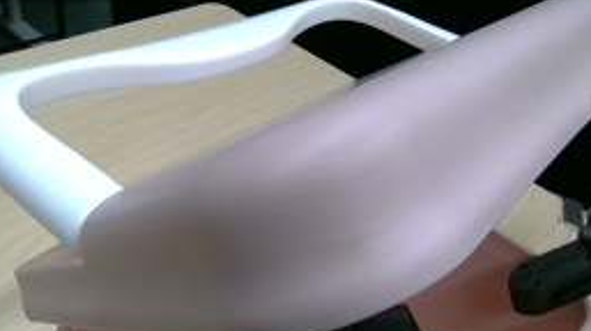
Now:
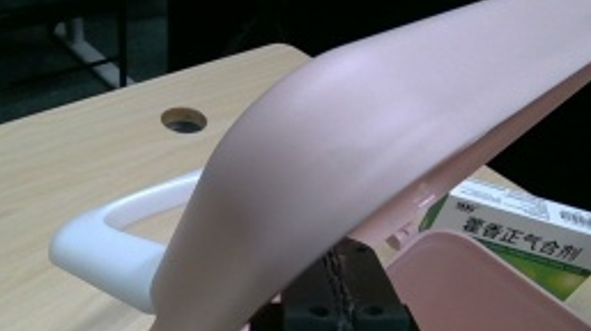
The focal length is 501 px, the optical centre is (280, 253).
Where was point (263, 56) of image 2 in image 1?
[195, 15]
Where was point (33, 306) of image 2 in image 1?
out of view
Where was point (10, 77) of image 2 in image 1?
out of view
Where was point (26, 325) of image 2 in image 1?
out of view
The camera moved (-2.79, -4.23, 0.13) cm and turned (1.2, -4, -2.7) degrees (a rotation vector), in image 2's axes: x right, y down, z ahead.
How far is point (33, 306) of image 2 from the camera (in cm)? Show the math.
Same point in image 1: out of view, so can't triangulate
Estimated depth ≈ 35.6 cm
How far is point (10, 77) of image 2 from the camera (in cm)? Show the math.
Same point in image 1: out of view, so can't triangulate
Estimated depth ≈ 162.8 cm
